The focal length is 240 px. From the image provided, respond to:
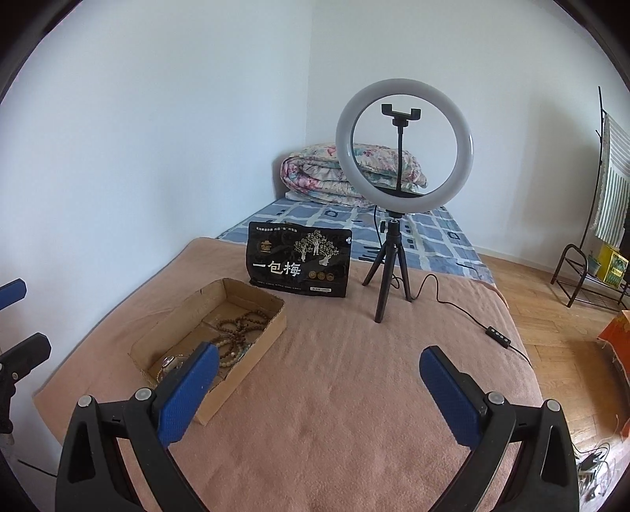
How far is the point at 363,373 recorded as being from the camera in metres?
0.368

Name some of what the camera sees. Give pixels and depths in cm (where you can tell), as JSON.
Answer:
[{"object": "shallow cardboard box", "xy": [256, 347], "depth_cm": 34.9}, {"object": "tripod", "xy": [402, 146]}, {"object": "black snack bag", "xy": [301, 264], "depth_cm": 53.3}]

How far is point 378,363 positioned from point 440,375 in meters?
0.327

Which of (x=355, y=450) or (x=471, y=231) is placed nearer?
(x=355, y=450)

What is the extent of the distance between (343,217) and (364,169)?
276 mm

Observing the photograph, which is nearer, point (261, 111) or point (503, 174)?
point (261, 111)

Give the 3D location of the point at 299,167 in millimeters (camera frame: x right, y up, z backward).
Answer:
(-92, 546, -1166)

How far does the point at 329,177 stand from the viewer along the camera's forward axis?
3.802 feet

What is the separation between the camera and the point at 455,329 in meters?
0.454

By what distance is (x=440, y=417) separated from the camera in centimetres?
28.7

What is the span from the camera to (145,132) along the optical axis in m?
0.424

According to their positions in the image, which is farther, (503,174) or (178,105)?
(503,174)

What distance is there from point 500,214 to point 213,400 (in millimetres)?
1955

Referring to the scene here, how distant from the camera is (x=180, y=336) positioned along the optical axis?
39.5 centimetres

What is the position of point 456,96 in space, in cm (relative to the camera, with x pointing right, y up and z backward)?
(91.8, 116.8, -107.9)

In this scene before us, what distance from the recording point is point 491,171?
4.115 feet

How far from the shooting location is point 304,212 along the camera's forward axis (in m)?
1.091

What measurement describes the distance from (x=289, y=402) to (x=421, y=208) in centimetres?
39.0
